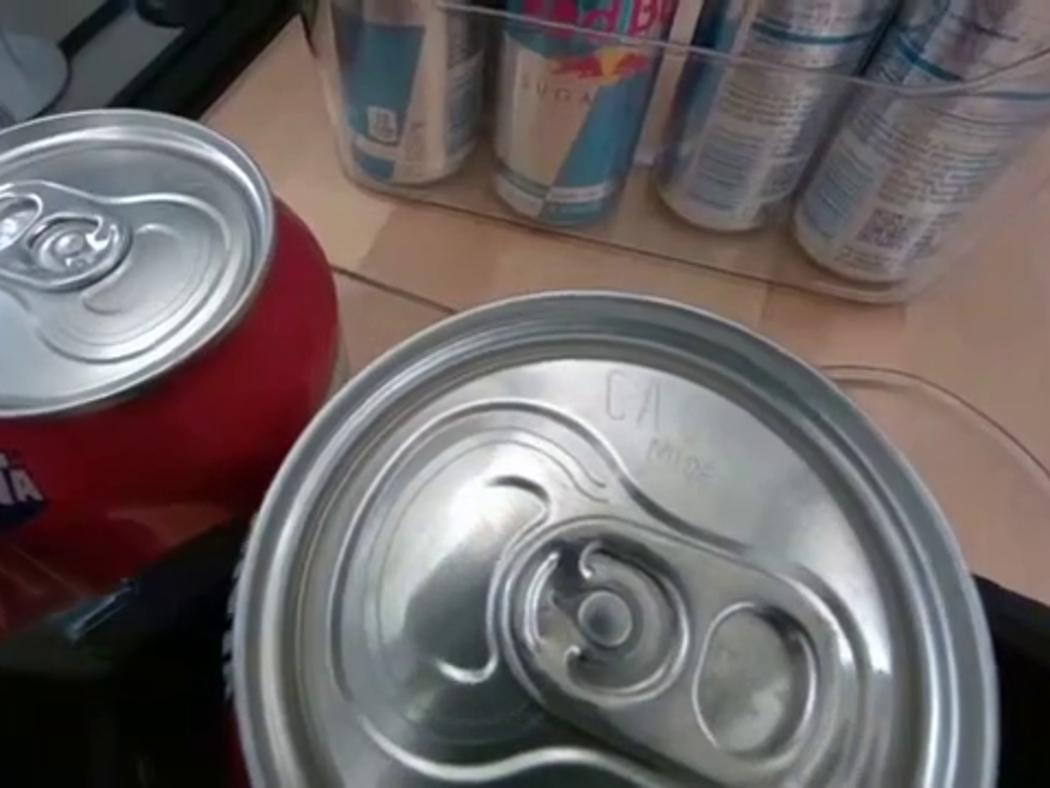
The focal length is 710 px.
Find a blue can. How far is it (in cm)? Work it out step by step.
Pixel: (578, 75)
Opposite edges: (497, 105), (643, 114)
Size in pixels = √((643 − 497)² + (114 − 105)²) = 146 px
Physical size ≈ 4.7 cm
Depth = focal length × physical size / size in pixels = 710 × 4.7 / 146 = 22.9 cm
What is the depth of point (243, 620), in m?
0.065
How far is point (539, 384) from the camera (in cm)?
7.7
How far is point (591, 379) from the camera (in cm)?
7.7
